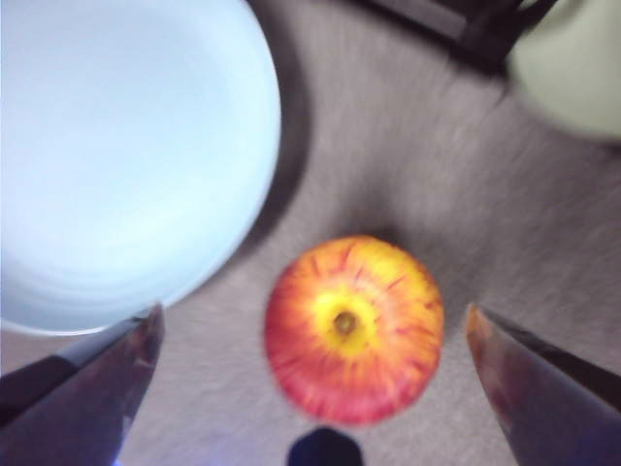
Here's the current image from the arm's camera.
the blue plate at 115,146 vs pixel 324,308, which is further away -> The blue plate at 115,146
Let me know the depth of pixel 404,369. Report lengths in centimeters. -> 14.5 centimeters
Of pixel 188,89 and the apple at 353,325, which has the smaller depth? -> The apple at 353,325
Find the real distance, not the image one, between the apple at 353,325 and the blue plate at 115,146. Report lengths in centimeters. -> 16.0 centimeters
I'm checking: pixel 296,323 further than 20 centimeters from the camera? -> Nope
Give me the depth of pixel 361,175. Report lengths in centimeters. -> 21.8 centimeters
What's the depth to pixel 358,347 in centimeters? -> 14.8 centimeters
